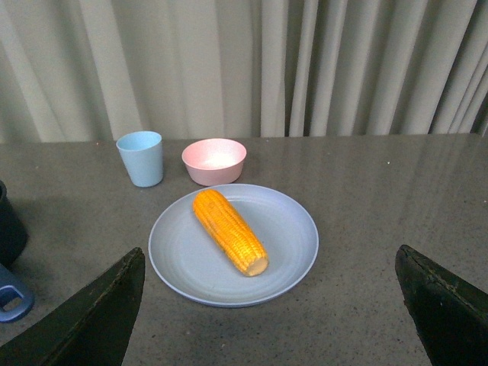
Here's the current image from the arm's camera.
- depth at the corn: 0.38 m
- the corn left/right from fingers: Left by 0.03 m
